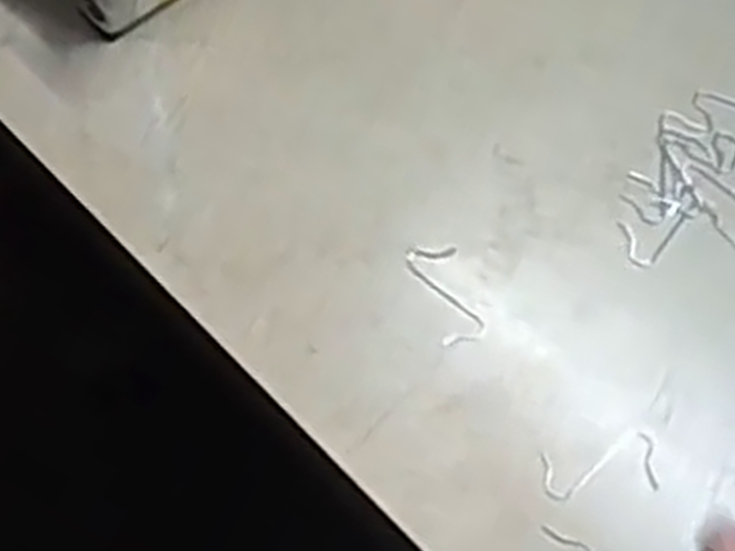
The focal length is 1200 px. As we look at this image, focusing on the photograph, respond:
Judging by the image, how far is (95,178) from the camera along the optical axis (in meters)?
0.401

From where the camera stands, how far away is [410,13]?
444 millimetres

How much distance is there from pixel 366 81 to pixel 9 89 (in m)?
0.129

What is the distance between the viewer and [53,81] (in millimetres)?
428

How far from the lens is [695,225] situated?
0.403 metres

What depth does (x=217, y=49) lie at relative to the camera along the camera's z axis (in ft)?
1.421

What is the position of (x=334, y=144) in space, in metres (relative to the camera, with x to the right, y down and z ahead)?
(-0.012, -0.046, 0.416)

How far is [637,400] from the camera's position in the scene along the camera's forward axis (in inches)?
14.65

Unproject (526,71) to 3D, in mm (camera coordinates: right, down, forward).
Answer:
(56, -73, 428)

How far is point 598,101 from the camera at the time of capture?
423mm

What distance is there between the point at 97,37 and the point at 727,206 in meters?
0.229

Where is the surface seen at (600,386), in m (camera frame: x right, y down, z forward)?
(0.070, 0.033, 0.373)

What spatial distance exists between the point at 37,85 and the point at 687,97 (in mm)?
232

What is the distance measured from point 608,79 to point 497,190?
6.3cm

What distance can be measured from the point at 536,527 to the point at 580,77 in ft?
0.536

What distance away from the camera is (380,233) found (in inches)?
15.60

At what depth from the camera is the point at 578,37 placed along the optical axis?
17.14 inches
